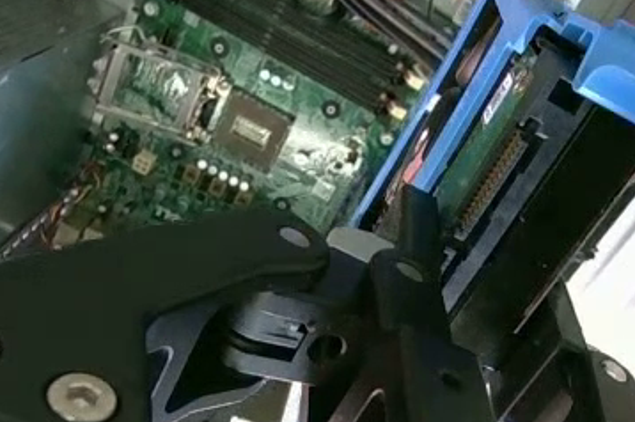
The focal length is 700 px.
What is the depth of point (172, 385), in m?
0.10
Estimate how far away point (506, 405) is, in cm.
14.1
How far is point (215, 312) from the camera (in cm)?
9.6
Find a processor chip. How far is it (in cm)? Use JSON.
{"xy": [250, 132], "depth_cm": 44.5}
